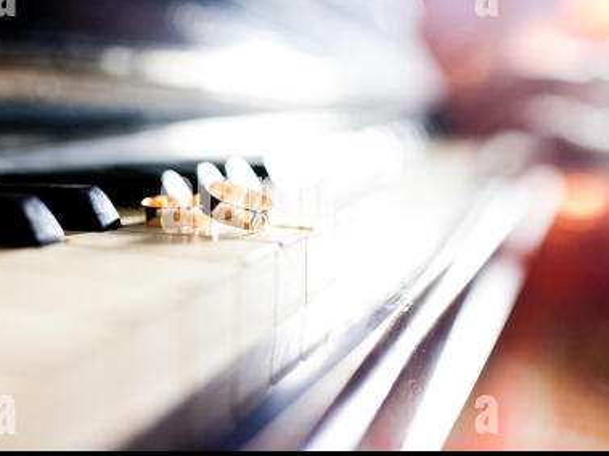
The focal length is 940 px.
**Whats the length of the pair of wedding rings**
3.8 cm.

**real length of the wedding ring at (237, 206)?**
2.0 cm.

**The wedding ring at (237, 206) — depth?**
27.2 cm.

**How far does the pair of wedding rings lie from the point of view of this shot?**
28.1 cm.

